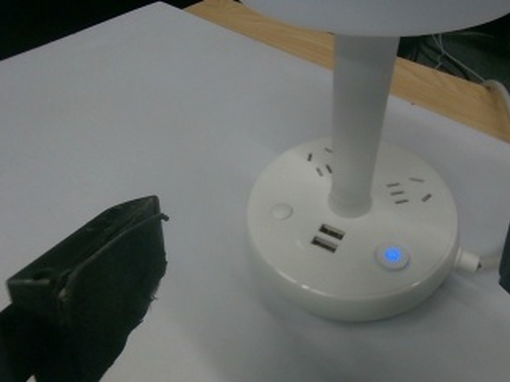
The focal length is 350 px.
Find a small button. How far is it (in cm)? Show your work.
Location: (391, 253)
Edge pixels: (376, 257), (408, 257)
Span in the image = 408 - 376 = 32 px
True span ≈ 1.5 cm
Depth = focal length × true span / span in the image = 350 × 1.5 / 32 = 16.4 cm
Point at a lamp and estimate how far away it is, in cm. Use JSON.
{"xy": [354, 218], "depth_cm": 18.4}
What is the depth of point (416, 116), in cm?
28.6
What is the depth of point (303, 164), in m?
0.213
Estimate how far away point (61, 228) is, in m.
0.227
